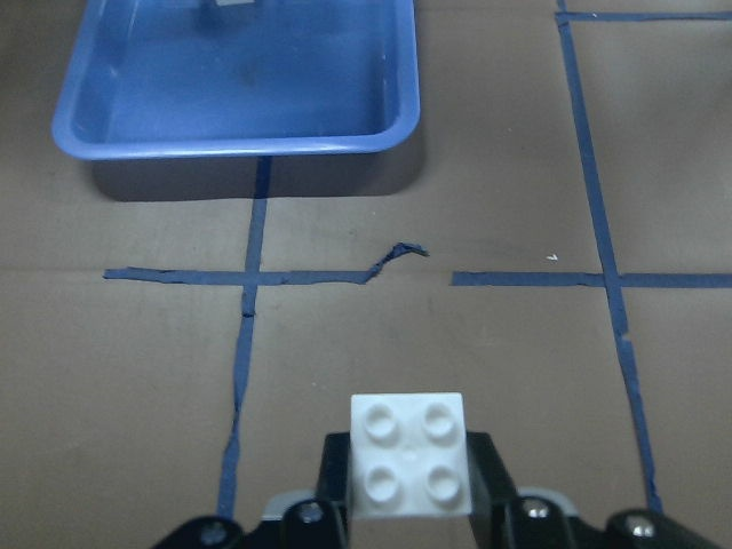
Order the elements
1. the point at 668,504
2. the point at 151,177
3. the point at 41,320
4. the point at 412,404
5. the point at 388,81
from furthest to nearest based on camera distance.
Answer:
the point at 388,81, the point at 151,177, the point at 41,320, the point at 668,504, the point at 412,404

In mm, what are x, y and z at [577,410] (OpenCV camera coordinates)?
(123, 80, 315)

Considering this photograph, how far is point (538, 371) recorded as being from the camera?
1.066ft

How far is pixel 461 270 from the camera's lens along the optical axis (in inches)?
13.98

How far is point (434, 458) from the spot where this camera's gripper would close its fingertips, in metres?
0.017

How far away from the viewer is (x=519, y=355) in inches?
12.97

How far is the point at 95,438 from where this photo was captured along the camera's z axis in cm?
31.8

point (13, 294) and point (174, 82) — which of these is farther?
point (174, 82)

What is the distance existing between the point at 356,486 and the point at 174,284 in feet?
0.833

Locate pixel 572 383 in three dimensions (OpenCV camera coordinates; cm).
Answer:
(12.3, 6.6, 32.1)

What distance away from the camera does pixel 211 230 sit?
37.4 centimetres

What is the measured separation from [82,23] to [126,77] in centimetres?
5.0

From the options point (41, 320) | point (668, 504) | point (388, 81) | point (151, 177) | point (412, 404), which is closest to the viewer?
point (412, 404)

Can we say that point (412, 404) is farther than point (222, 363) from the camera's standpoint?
No

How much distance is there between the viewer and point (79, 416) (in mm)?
323

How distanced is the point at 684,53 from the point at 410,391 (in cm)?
35.9

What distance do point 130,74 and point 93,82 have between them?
0.128ft

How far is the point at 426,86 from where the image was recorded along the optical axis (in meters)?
0.423

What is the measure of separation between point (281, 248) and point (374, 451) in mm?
237

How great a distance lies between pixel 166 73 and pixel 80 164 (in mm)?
103

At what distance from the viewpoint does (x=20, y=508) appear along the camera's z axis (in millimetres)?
303

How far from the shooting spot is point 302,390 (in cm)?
32.5

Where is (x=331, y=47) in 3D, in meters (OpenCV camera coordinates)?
(-0.031, -0.190, 0.444)

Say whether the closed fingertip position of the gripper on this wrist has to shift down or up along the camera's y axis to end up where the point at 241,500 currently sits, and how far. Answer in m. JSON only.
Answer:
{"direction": "down", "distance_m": 0.070}

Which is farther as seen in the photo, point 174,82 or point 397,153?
point 174,82

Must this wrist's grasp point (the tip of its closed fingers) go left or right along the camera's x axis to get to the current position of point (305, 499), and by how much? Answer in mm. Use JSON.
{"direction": "left", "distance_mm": 26}

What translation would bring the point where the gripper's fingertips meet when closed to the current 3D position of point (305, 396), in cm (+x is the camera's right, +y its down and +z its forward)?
(-5.0, 1.6, 16.4)
